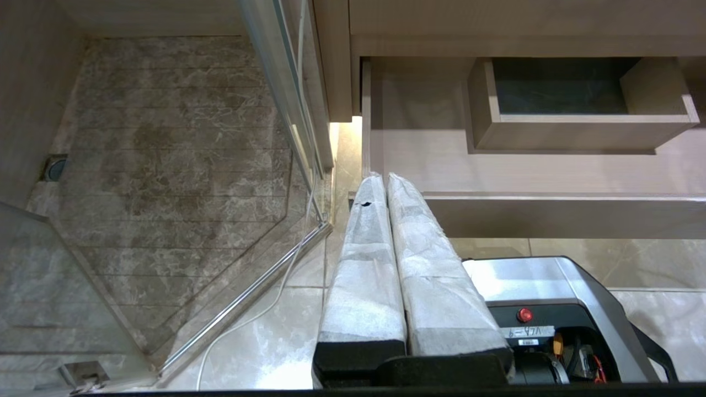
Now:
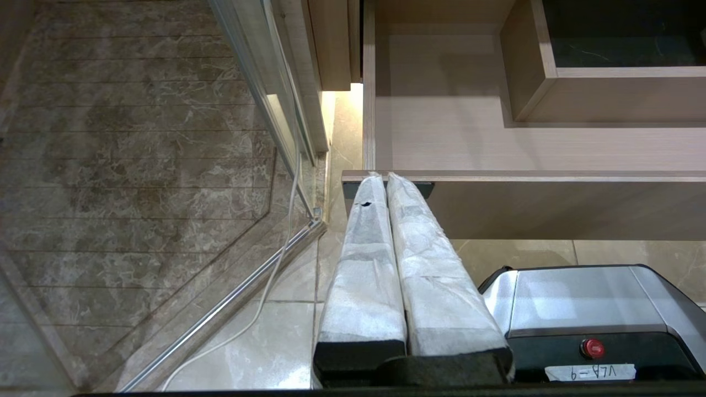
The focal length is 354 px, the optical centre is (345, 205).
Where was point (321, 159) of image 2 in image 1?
[328, 173]
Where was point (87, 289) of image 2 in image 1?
[143, 277]
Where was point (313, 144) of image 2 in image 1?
[322, 161]
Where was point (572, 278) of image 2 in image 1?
[513, 265]
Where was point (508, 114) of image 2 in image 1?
[471, 144]
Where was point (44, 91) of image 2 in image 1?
[97, 115]
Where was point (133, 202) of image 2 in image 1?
[175, 208]
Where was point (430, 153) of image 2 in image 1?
[412, 173]
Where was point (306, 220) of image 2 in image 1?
[317, 223]
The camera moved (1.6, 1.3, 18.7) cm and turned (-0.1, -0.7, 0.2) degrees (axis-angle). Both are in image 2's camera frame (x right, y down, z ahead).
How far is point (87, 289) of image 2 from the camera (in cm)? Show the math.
Same point in image 1: (143, 277)
Lens distortion: small
Without the rotation = (143, 277) rotated by (0.1, 0.7, -0.2) degrees = (149, 277)
Disparity in x = 149 − 87 = 62 px
Pixels from centre = 149 − 345 = -196 px
Depth = (focal length × move right − pixels from centre × move ahead) / disparity = (354 × 1.6 − (-196) × 18.7) / 62 = (566.4 − (-3665.2)) / 62 = 4231.6 / 62 = 68.3 cm
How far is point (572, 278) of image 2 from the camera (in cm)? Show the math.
Same point in image 1: (513, 265)
Lens distortion: small
Without the rotation = (513, 265) rotated by (0.1, 0.7, -0.2) degrees = (518, 264)
Disparity in x = 518 − 572 = -54 px
Pixels from centre = 518 − 345 = 173 px
Depth = (focal length × move right − pixels from centre × move ahead) / disparity = (354 × 1.6 − 173 × 18.7) / (-54) = (566.4 − 3235.1) / (-54) = -2668.7 / (-54) = 49.4 cm
